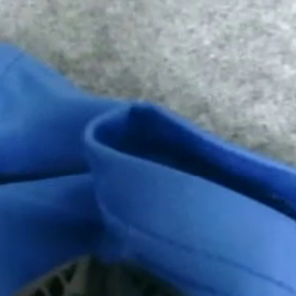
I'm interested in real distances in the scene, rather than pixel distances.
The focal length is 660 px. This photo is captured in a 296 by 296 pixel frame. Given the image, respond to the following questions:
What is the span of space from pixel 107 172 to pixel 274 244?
0.035 metres

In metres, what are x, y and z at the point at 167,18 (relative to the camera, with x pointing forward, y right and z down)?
(0.199, 0.006, -0.039)

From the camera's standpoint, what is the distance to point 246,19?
0.645 feet

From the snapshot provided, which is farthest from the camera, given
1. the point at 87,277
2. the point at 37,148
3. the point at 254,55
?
the point at 254,55

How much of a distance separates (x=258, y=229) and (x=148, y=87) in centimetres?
7.6

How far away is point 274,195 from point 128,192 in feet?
0.109

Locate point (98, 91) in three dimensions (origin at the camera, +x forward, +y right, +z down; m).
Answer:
(0.190, -0.014, -0.016)

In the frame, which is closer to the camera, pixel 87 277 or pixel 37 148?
pixel 87 277

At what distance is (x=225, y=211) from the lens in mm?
124

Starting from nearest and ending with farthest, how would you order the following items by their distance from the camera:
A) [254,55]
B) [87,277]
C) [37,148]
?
[87,277]
[37,148]
[254,55]

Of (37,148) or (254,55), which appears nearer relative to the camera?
(37,148)

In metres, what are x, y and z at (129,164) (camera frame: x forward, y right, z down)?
(0.128, -0.004, 0.003)

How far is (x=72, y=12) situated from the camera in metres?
0.203

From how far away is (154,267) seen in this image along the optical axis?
0.409 ft

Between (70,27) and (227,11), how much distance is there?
47 mm

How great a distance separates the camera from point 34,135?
150 millimetres

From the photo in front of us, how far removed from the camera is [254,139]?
0.179 metres

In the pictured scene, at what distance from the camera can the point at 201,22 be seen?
0.648 feet

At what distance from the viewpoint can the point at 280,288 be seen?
119 mm

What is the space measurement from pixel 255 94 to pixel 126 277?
0.083 m

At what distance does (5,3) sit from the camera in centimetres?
20.7
